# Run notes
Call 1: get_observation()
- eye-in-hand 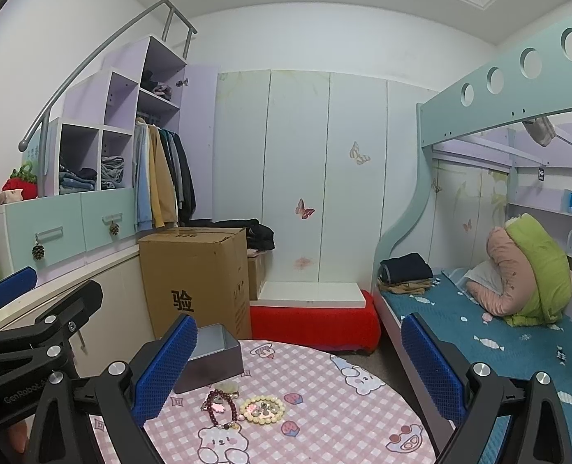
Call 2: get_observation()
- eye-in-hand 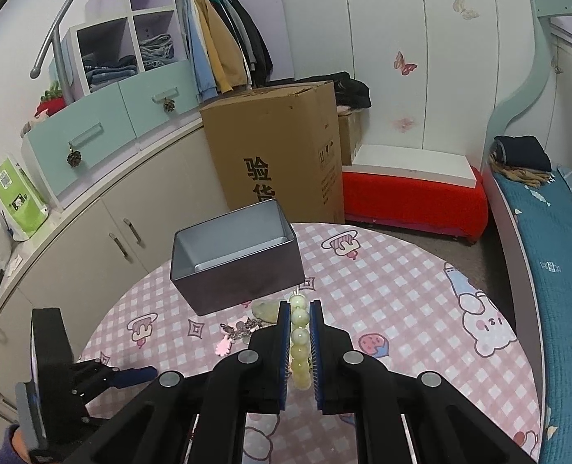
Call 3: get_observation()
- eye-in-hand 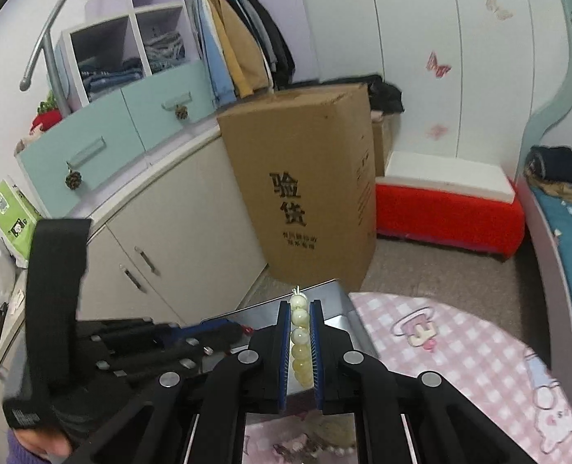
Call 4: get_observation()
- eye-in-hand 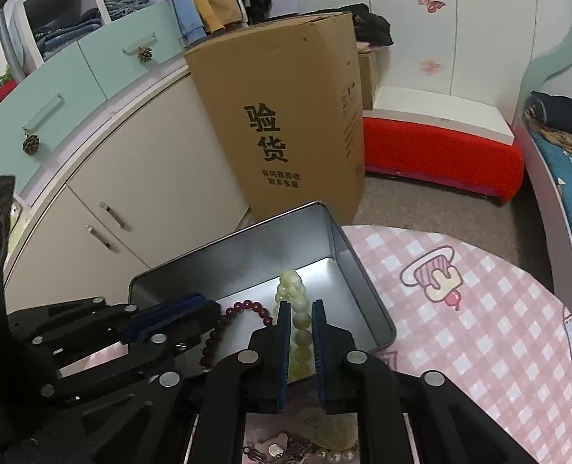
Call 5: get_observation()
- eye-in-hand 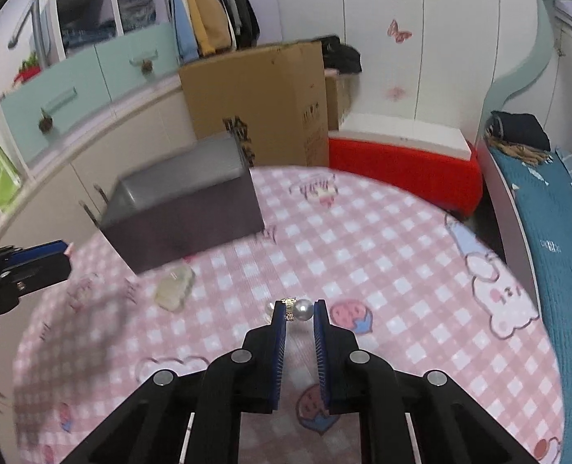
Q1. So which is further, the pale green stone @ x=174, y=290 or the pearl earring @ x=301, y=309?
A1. The pale green stone

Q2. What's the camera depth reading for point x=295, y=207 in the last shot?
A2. 25.9cm

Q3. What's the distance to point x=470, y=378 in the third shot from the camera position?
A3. 17.0cm

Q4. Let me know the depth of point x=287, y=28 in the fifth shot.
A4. 107.5cm

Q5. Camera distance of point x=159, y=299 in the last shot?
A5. 19.8cm

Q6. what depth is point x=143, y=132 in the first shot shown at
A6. 112.4cm

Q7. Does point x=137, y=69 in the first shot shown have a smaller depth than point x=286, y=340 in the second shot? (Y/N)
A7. N

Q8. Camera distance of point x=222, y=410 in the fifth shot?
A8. 5.5cm

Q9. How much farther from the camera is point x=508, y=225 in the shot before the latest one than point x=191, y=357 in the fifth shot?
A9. 71.0cm

